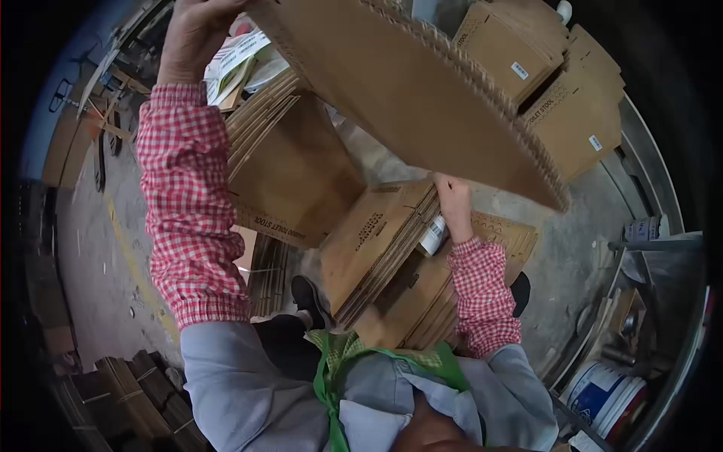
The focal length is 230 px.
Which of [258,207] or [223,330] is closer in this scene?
[223,330]

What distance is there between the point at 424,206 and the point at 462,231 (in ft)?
0.27

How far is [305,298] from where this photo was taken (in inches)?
32.41

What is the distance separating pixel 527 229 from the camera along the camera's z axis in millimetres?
445

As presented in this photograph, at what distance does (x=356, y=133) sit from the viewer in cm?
84.2

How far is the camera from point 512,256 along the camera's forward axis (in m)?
0.43

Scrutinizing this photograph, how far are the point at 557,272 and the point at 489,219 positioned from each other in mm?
681

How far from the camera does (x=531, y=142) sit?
0.307ft

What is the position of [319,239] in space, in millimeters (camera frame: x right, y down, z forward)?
(-185, 25, 863)

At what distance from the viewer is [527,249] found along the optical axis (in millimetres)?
423

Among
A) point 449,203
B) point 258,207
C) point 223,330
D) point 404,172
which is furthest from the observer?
point 404,172

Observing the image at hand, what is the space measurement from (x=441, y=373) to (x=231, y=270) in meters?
0.27

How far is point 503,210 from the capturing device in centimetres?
84.4

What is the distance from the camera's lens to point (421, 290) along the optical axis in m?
0.47

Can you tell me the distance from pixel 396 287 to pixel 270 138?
433 mm

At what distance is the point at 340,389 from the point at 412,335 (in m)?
0.25

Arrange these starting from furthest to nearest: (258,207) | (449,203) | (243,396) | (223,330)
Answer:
(258,207) > (449,203) > (223,330) > (243,396)

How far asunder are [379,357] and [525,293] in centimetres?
38.0

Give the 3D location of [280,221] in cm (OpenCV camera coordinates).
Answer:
(-24.7, -3.2, 61.3)

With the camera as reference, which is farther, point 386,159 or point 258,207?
point 386,159

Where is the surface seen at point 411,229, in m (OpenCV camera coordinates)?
(0.075, -0.006, 0.397)

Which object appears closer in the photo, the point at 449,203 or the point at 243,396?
the point at 243,396

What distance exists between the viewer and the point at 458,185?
14.72 inches
